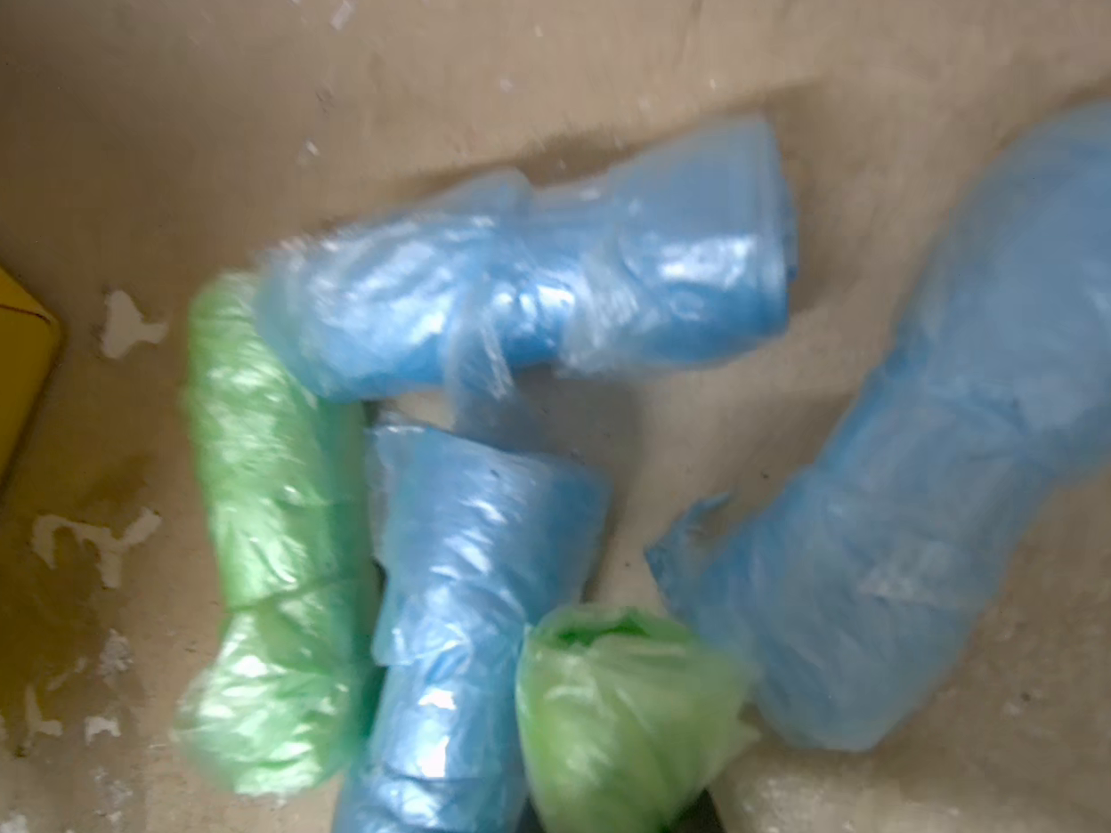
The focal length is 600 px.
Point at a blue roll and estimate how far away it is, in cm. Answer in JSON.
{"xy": [641, 265], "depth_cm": 10.4}
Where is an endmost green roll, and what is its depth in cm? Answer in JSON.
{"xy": [272, 721], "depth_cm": 12.6}
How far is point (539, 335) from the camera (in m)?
0.118
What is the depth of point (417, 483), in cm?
11.7
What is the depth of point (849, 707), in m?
0.093
